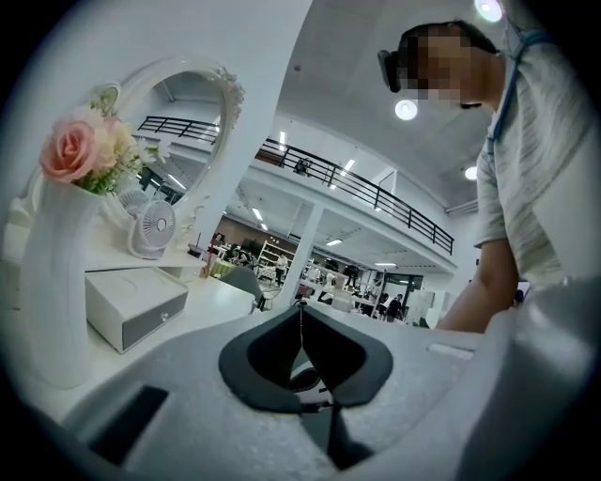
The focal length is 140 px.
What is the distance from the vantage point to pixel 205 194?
0.612 m

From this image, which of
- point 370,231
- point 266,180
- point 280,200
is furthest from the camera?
point 280,200

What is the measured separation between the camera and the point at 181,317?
0.959 ft

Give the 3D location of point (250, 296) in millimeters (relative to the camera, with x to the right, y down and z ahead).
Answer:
(-280, 334, 733)

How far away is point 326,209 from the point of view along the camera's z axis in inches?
120.90

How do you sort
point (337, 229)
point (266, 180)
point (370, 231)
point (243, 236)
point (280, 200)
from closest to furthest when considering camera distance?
point (266, 180) → point (370, 231) → point (280, 200) → point (337, 229) → point (243, 236)

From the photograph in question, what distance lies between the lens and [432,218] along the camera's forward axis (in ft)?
12.738

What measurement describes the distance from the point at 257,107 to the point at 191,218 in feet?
2.409

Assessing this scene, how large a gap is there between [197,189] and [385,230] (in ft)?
12.165

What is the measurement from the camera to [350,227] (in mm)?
3608

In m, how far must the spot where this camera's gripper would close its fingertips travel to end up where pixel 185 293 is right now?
0.402

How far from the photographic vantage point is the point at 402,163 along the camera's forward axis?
12.063ft

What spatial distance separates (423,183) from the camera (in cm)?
386.8

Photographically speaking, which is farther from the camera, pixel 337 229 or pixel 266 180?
pixel 337 229

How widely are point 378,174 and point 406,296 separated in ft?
16.825

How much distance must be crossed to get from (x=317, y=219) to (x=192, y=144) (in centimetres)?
372.3

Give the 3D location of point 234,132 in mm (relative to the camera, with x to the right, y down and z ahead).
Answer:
(-331, -521, 579)

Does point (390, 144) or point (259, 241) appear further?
point (259, 241)

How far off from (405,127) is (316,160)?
2.856m

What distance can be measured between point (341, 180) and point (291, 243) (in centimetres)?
345.7

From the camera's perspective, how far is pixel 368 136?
3437mm

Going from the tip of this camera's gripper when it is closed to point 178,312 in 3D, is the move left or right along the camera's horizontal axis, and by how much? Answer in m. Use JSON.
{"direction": "left", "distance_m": 0.343}

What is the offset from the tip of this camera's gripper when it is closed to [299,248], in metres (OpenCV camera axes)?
(-0.036, 0.185, 2.735)

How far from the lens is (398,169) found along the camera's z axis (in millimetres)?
3831

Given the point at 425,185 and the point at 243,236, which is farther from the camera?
the point at 243,236

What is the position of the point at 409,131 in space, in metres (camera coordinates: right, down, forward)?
(3.164, -3.062, 2.914)

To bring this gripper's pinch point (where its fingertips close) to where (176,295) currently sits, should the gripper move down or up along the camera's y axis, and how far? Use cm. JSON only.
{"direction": "down", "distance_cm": 9.3}
